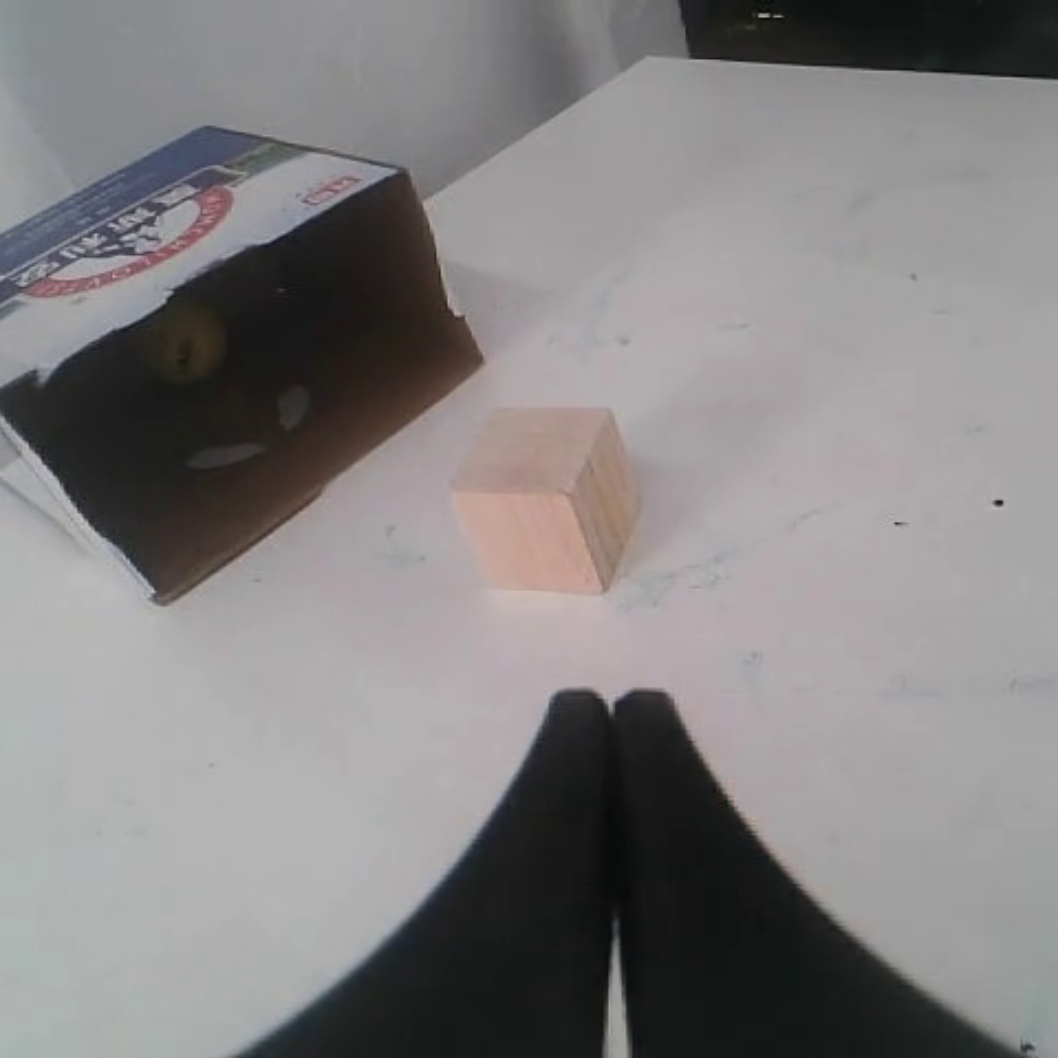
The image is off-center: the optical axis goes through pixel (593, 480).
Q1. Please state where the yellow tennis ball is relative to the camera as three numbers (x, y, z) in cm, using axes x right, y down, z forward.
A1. -19.8, -6.7, 52.1

